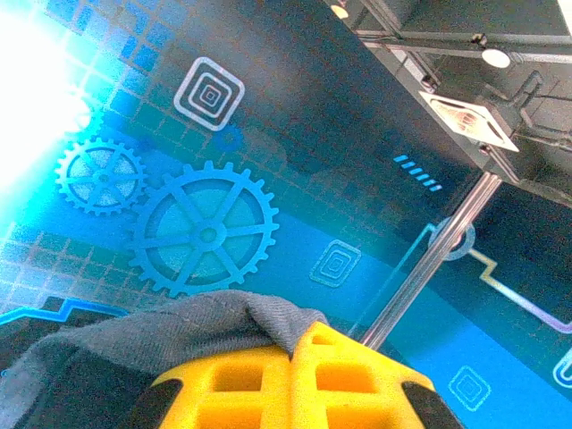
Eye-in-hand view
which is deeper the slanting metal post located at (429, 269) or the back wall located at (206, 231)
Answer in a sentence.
Of the pair the slanting metal post located at (429, 269) and the back wall located at (206, 231), the one farther out is the slanting metal post.
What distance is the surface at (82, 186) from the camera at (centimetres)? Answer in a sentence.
The camera is separated from the surface at (82, 186) by 51.9 centimetres.
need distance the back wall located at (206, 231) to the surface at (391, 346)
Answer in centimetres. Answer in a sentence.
The back wall located at (206, 231) and the surface at (391, 346) are 64.4 centimetres apart.
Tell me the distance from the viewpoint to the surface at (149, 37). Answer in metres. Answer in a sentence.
The camera sees the surface at (149, 37) at a depth of 0.470 metres.
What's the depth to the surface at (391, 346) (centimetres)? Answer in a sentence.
The range from the camera to the surface at (391, 346) is 97.0 centimetres.
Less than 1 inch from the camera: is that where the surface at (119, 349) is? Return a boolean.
false
